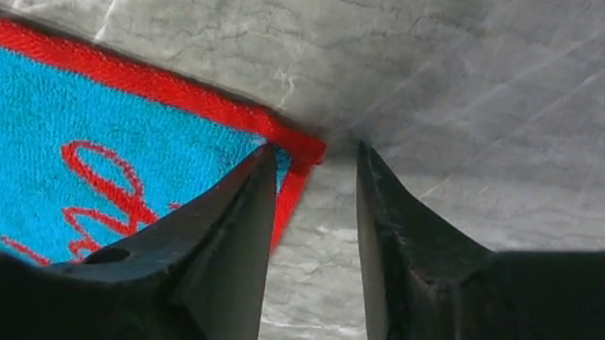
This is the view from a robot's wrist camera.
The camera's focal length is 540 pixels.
Which way must you shift to be aligned with the towel at column 40, row 144: left or right? Answer: left
Let me know the depth of the towel at column 40, row 144. Answer: around 16.4 cm
